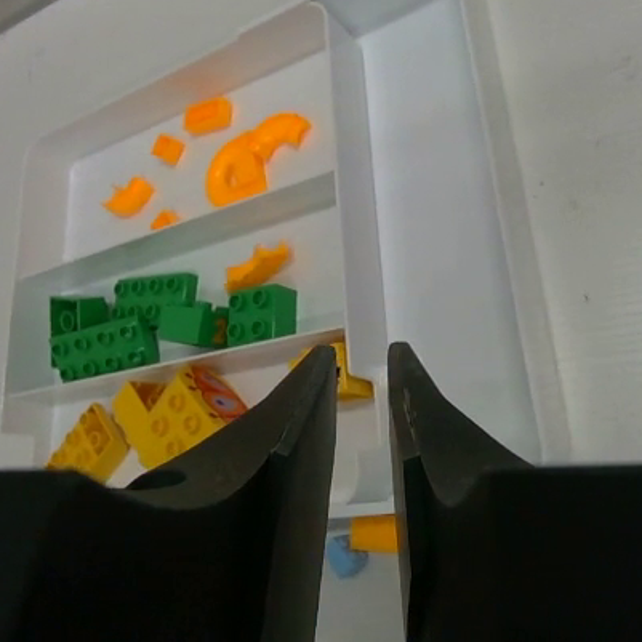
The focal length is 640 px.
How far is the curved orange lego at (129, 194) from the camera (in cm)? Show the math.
Real size ≈ 3.2 cm
Opposite edges: (116, 213), (143, 177)
Apparent size = sqrt((143 - 116)^2 + (213 - 177)^2) = 45 px
Distance = focal length * real size / apparent size = 640 * 3.2 / 45 = 45.5 cm
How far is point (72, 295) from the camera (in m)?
0.441
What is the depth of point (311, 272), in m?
0.344
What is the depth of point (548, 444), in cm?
25.6
